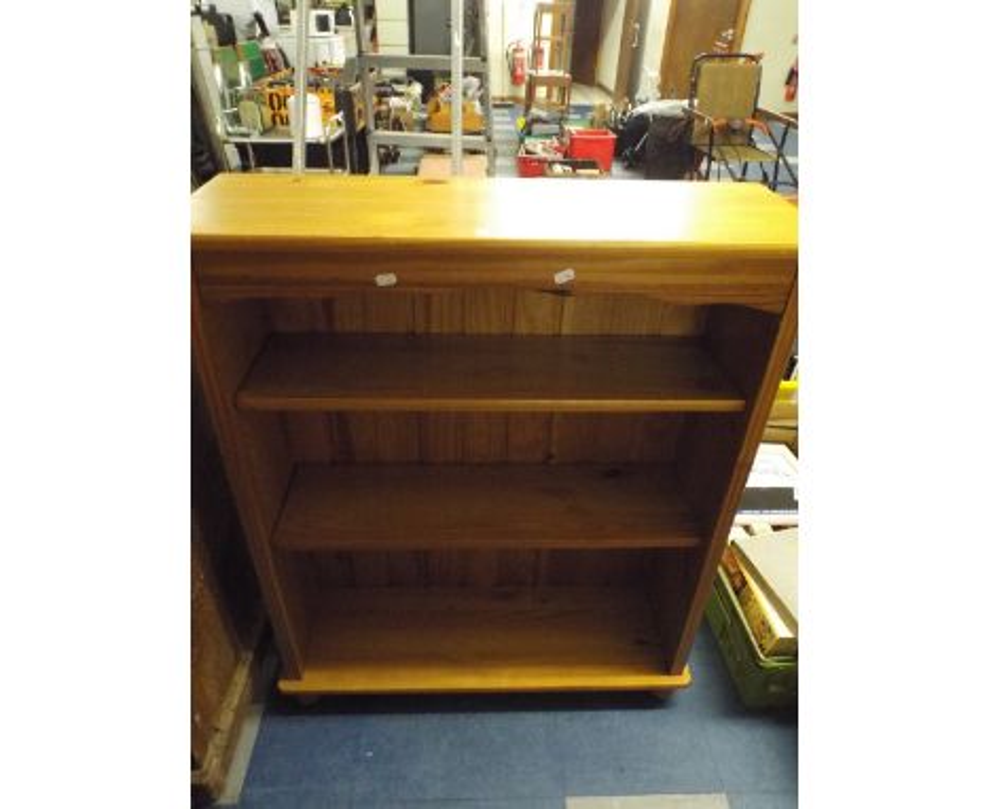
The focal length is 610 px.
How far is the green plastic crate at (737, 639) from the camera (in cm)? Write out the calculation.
Endpoints: (719, 569), (780, 709)
Actual span ≈ 37.3 cm
Span in the image = √((780 − 719)² + (709 − 569)²) = 153 px
Depth = focal length × actual span ÷ span in the image = 610 × 37.3 ÷ 153 = 148.7 cm
